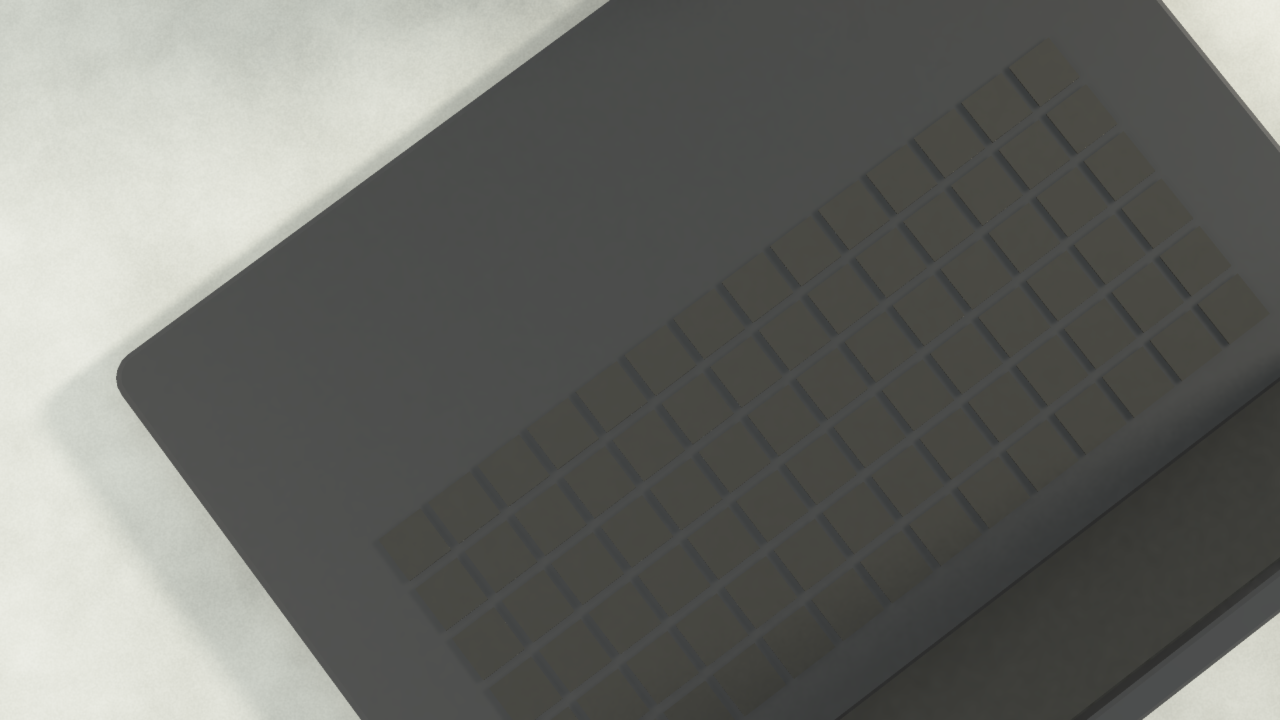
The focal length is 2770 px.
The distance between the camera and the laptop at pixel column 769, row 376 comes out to 0.86 m.
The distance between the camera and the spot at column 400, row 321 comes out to 0.86 m.
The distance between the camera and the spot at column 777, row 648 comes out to 0.85 m.
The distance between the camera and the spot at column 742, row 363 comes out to 0.86 m.
